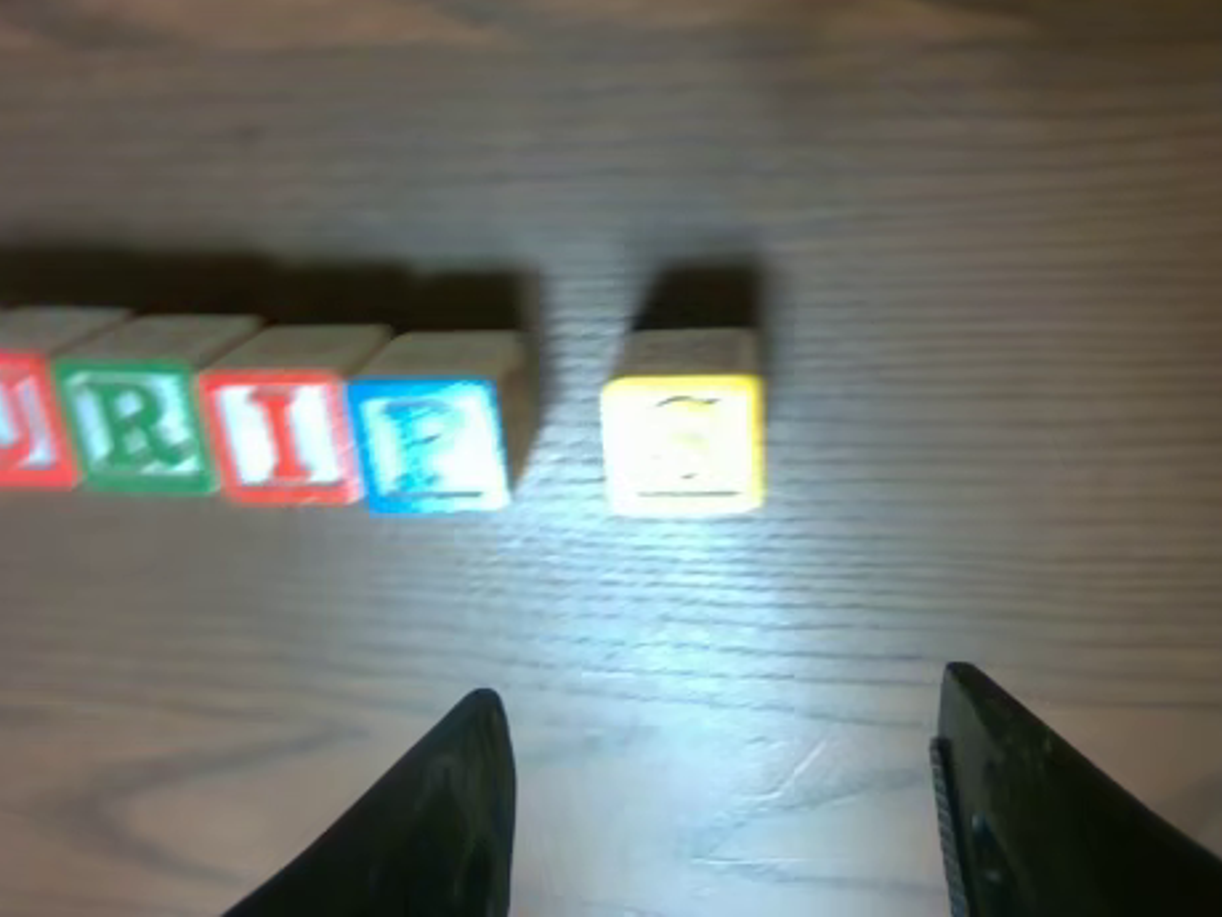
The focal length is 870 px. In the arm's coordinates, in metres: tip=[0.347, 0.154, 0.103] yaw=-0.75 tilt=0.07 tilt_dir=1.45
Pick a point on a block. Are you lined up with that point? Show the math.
Block: pixel (684, 394)
Spot straight below the gripper: (720, 455)
Error right in the picture: about -0.008 m
Error up in the picture: about 0.013 m
Picture right, in the arm's axes = (cos(yaw), sin(yaw)) = (cos(-0.75), sin(-0.75)) = (0.732, -0.682)
Picture up, in the arm's axes = (-sin(yaw), cos(yaw)) = (0.682, 0.732)
Move = error right * picture right + error up * picture up = -0.008 * (0.732, -0.682) + 0.013 * (0.682, 0.732) = (0.003, 0.015) m
Target = tip + move = (0.347, 0.154) + (0.003, 0.015) = (0.350, 0.169) m
Distance to move = sqrt(0.003^2 + 0.015^2) = 0.015 m
Lined up (within 0.02 m)? 0.015 < 0.02, so yes
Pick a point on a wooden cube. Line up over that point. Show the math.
Wooden cube: pixel (128, 373)
Spot straight below the gripper: (720, 455)
Error right in the picture: about -0.118 m
Error up in the picture: about 0.016 m
Picture right, in the arm's axes = (cos(yaw), sin(yaw)) = (cos(-0.75), sin(-0.75)) = (0.732, -0.682)
Picture up, in the arm's axes = (-sin(yaw), cos(yaw)) = (0.682, 0.732)
Move = error right * picture right + error up * picture up = -0.118 * (0.732, -0.682) + 0.016 * (0.682, 0.732) = (-0.075, 0.092) m
Target = tip + move = (0.347, 0.154) + (-0.075, 0.092) = (0.272, 0.246) m
Distance to move = sqrt((-0.075)^2 + 0.092^2) = 0.119 m
Already lined up (within 0.02 m)? 0.119 >= 0.02, so no
